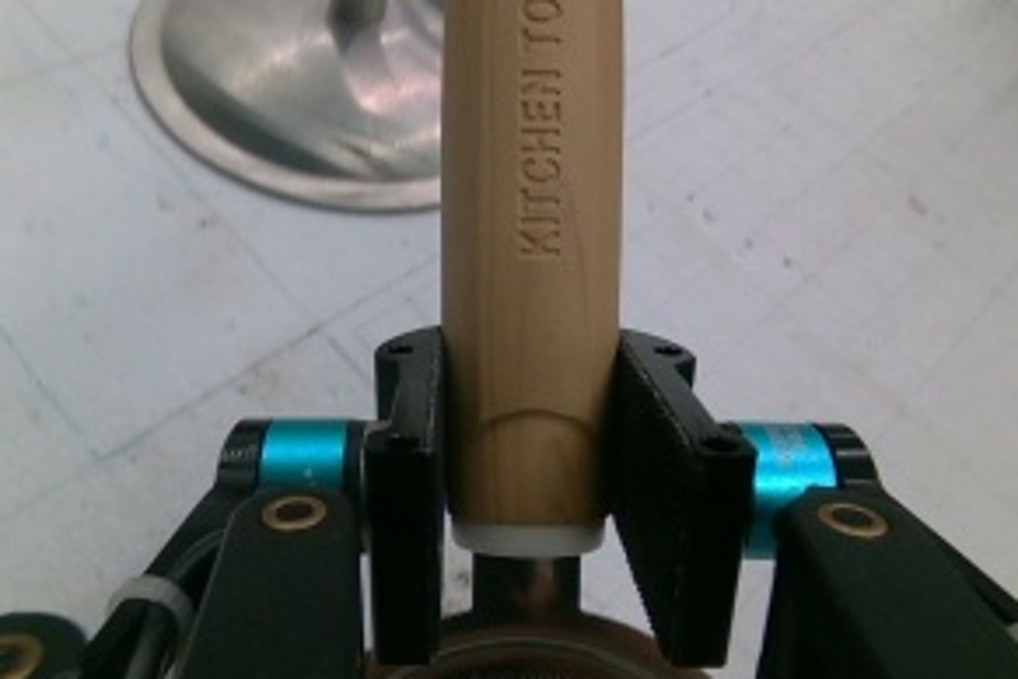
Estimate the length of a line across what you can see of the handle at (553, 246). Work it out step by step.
Physical size ~ 2.1 cm
Endpoints: (446, 246), (617, 246)
Size in the image = 617 - 446 = 171 px
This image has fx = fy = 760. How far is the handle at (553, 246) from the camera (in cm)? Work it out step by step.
Depth = focal length * physical size / size in the image = 760 * 2.1 / 171 = 9.3 cm
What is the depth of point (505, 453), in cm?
9.1
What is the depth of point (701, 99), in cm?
29.6
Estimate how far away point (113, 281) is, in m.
0.200
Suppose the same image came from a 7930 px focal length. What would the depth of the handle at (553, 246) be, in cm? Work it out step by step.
Depth = focal length * physical size / size in the image = 7930 * 2.1 / 171 = 97.4 cm
